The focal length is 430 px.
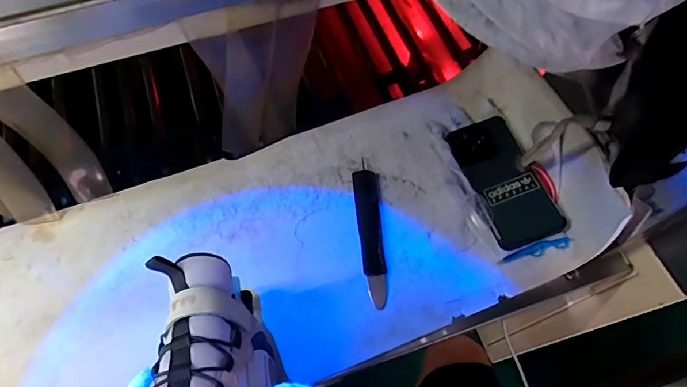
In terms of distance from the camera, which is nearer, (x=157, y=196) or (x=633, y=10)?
(x=633, y=10)

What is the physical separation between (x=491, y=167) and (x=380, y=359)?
0.258m

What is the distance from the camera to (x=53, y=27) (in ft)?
1.148

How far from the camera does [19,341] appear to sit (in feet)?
1.510

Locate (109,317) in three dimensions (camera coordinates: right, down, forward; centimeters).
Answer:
(-26.2, 13.9, 46.9)

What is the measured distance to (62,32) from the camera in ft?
1.166

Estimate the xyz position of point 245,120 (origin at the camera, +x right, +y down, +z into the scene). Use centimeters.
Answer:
(-11.9, -8.8, 51.4)

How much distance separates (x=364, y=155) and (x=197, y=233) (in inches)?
9.10

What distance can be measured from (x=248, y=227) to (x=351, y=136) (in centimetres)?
18.0

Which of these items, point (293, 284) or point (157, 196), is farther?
point (157, 196)

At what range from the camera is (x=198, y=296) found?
0.323 metres

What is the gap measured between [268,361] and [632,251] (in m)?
0.420

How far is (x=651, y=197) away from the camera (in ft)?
1.678

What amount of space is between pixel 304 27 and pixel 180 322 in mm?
301

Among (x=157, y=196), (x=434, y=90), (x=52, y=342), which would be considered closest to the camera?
(x=52, y=342)

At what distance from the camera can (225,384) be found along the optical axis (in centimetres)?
28.4

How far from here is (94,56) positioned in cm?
38.3

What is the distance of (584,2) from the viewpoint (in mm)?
235

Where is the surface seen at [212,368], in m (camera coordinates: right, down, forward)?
(-0.092, 0.122, 0.291)

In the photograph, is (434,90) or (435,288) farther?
(434,90)

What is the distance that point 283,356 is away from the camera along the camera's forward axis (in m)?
0.449

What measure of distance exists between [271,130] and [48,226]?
0.984ft

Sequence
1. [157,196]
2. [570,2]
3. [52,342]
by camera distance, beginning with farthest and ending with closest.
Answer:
1. [157,196]
2. [52,342]
3. [570,2]
